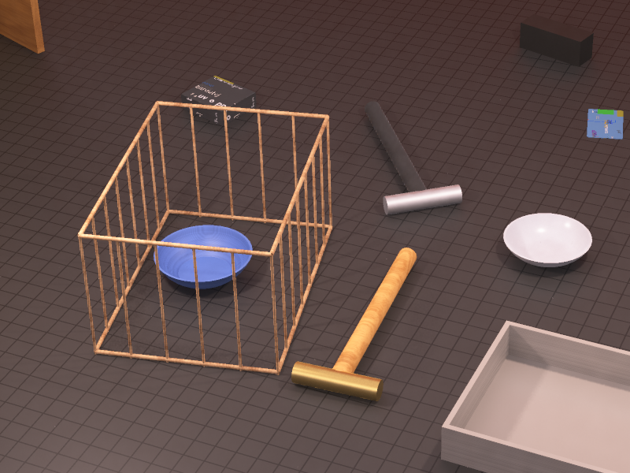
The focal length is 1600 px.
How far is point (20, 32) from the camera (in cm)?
272.2
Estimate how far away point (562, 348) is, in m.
1.961
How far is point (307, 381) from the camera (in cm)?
195.5
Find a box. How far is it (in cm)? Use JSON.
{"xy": [219, 96], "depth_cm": 251.8}
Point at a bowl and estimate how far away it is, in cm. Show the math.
Location: (547, 240)
Opposite edges: (504, 240), (591, 240)
Span in the image = 591 - 504 = 87 px
True span ≈ 11.8 cm
Depth = focal length · true span / span in the image = 1600 · 11.8 / 87 = 217.0 cm
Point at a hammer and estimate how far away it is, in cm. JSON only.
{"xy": [359, 341], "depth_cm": 200.0}
